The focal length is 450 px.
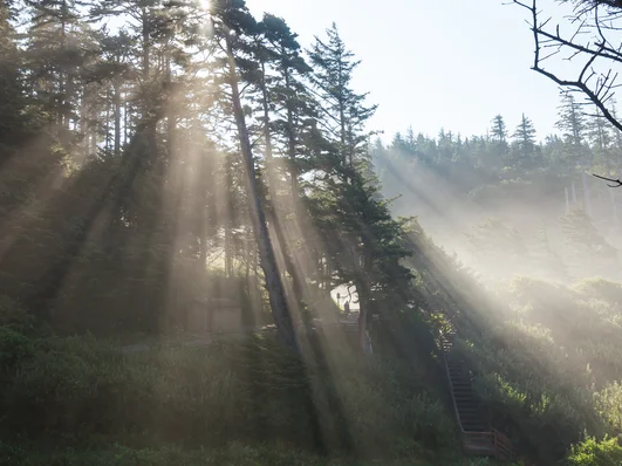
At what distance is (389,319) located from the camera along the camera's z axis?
25.9 m

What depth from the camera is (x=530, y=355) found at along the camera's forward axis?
28877 millimetres

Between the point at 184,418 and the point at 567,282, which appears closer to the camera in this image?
the point at 184,418

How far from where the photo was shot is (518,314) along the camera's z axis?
1530 inches

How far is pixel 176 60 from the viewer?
63.8 feet

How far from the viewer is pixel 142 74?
2641 cm

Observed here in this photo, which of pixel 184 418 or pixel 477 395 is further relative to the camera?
pixel 477 395

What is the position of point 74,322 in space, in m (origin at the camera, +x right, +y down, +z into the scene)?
(-9.47, 3.59, 18.07)

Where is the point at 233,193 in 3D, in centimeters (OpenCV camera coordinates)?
(-463, -235, 2715)

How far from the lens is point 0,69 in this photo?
1867 cm

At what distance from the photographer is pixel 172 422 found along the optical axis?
1310 cm

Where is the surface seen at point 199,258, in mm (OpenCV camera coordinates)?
(-6171, 1395, 25101)

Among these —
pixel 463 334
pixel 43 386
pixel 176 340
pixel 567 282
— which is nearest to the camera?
pixel 43 386

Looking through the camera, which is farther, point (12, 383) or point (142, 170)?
point (142, 170)

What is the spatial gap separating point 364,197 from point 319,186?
17.7 ft

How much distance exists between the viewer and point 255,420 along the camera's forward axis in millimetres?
14469

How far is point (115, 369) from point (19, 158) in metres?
10.3

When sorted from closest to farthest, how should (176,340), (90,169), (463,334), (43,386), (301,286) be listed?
(43,386) < (176,340) < (90,169) < (301,286) < (463,334)

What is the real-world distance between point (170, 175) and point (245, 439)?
1526 cm

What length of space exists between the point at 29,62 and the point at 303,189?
1725 centimetres

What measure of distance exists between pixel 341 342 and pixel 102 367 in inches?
534

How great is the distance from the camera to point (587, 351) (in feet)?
103

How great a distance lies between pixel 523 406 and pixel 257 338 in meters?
13.1
